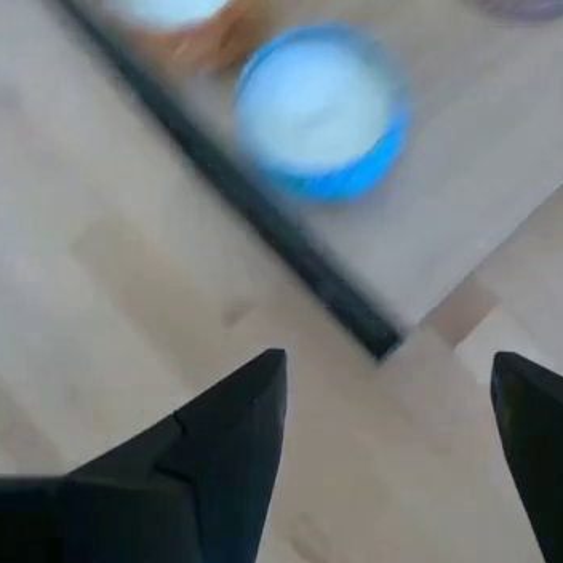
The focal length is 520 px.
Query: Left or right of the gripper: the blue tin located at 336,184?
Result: left
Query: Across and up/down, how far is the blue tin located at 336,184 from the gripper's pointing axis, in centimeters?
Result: 1.4 to the left, 2.4 up
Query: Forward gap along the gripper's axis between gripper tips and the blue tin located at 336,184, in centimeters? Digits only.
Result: 9.2
